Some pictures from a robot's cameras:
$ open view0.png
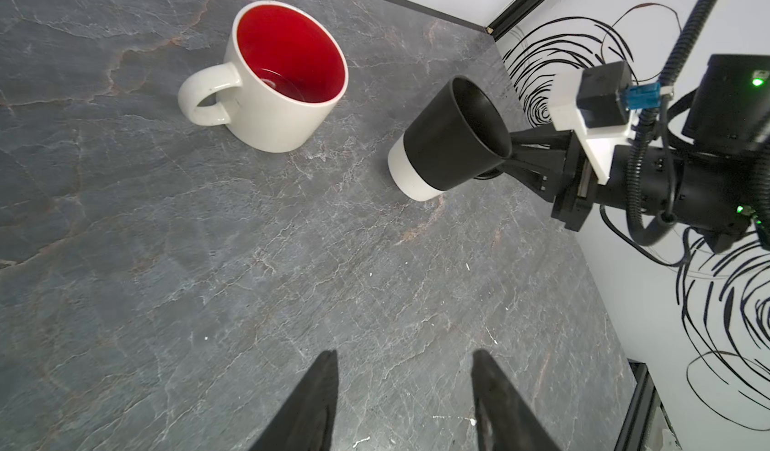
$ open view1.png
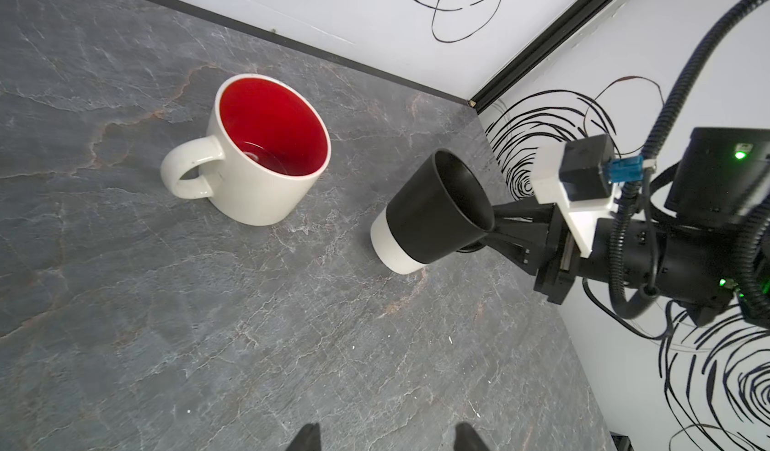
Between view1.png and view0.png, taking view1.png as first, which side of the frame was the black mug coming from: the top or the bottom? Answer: the bottom
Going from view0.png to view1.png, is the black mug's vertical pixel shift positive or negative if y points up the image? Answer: negative
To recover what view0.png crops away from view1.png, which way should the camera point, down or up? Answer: up
